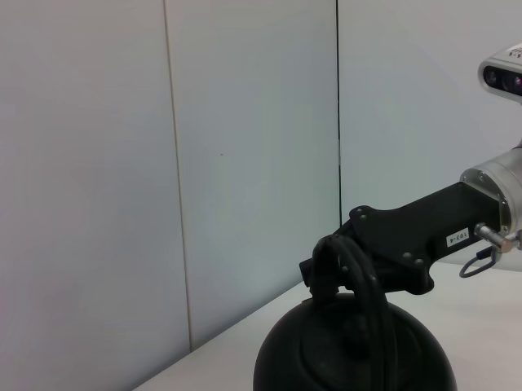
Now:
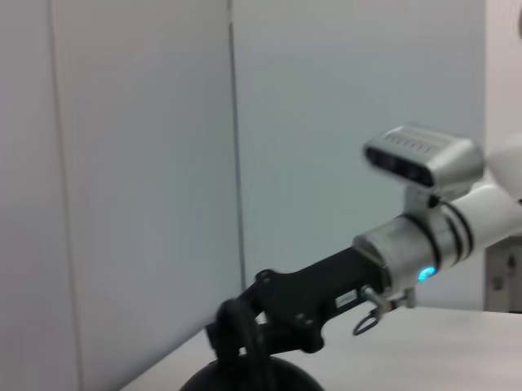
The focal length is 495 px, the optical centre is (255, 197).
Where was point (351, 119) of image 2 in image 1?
[445, 70]
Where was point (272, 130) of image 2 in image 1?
[357, 84]
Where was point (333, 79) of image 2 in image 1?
[427, 26]
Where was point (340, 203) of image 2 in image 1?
[428, 161]
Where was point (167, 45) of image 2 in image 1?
out of view
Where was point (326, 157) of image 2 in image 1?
[415, 112]
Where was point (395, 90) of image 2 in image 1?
[498, 36]
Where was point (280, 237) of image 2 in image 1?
[361, 196]
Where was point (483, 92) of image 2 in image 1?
out of view
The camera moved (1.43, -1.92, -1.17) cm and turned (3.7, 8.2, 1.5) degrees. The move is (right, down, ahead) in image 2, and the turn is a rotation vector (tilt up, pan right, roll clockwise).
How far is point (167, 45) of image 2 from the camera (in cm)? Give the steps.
In image 1: out of view, so can't triangulate
Depth by eye ≈ 68.4 cm
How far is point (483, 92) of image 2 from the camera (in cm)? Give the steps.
In image 1: out of view, so can't triangulate
Depth by eye ≈ 70.4 cm
